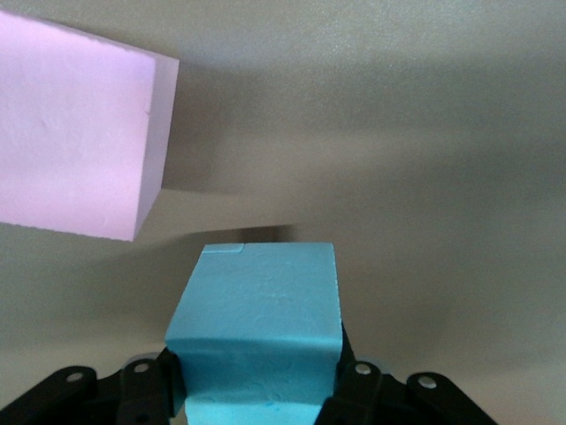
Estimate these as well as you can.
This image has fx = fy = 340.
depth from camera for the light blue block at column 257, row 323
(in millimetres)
It's roughly 119 mm from the lens.
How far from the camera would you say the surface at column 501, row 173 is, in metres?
Around 0.201 m.
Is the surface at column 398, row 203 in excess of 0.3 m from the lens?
nope
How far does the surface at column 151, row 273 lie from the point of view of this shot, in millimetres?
I'd estimate 189 mm.
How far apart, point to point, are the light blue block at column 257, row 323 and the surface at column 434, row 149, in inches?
Looks like 5.4 in.
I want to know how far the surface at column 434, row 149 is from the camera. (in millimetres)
188 mm.
